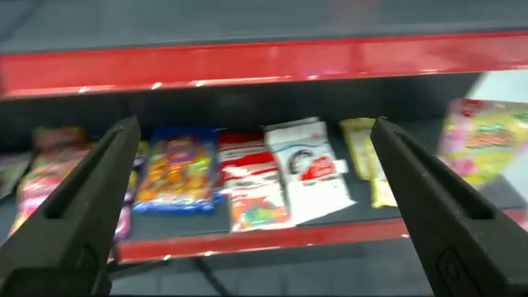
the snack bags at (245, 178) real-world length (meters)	0.162
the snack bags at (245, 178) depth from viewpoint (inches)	25.1
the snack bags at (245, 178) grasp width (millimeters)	109
